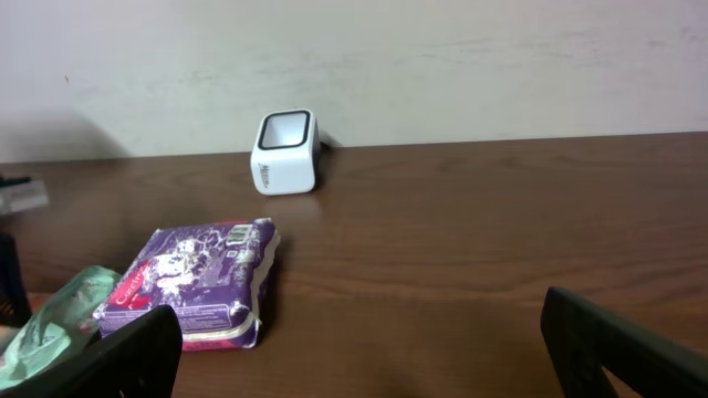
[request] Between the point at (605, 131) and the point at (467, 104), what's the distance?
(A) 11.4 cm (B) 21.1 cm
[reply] (B) 21.1 cm
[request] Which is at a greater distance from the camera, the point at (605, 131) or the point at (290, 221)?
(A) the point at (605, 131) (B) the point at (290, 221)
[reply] (A) the point at (605, 131)
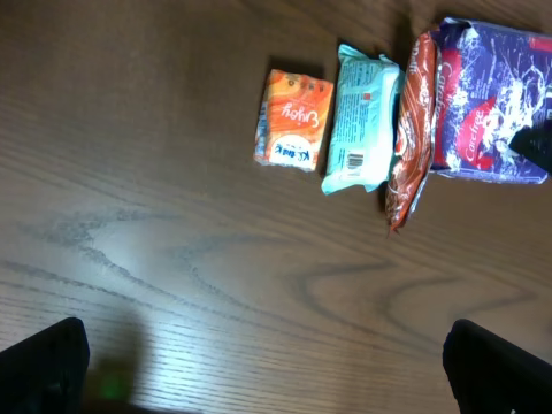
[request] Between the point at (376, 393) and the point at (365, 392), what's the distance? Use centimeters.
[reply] 1.4 cm.
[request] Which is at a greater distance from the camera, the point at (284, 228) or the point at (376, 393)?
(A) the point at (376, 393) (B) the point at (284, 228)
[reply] (A) the point at (376, 393)
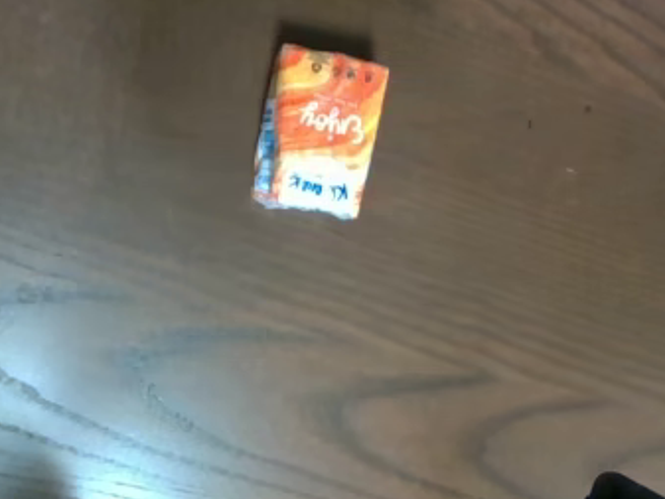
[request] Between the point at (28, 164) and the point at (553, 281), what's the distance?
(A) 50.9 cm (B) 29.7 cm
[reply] (B) 29.7 cm
